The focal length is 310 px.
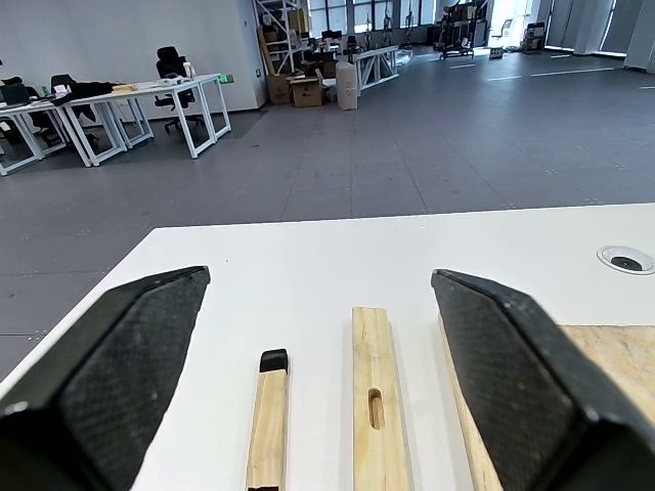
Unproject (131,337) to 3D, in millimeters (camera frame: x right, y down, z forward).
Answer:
(-39, 15, 63)

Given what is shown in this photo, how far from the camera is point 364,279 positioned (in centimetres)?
38.7

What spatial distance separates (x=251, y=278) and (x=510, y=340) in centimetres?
37.5

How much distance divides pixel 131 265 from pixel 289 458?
1.224 ft

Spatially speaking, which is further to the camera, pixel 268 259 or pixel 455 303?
pixel 268 259

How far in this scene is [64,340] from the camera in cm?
5.6

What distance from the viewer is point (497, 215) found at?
47.7cm

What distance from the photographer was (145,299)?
0.068 metres

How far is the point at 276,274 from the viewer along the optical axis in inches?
16.23

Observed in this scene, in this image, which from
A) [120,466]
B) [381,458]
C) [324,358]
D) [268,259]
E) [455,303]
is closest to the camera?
[120,466]

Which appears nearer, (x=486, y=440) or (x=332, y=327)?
(x=486, y=440)

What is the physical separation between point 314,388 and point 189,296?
0.717ft

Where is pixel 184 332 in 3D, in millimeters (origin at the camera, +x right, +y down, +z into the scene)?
(-38, 19, 83)

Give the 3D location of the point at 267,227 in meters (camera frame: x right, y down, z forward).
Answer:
(-0.099, -0.056, 0.512)

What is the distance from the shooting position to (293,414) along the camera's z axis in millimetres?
259

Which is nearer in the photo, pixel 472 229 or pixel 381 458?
pixel 381 458

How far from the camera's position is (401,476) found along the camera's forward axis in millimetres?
202

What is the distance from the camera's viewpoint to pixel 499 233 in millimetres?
439

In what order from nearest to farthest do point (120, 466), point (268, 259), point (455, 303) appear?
point (120, 466)
point (455, 303)
point (268, 259)

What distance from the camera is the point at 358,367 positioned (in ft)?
0.872

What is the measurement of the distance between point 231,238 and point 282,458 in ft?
1.122

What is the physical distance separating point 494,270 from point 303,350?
25.1 centimetres

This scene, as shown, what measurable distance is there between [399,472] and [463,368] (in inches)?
6.56
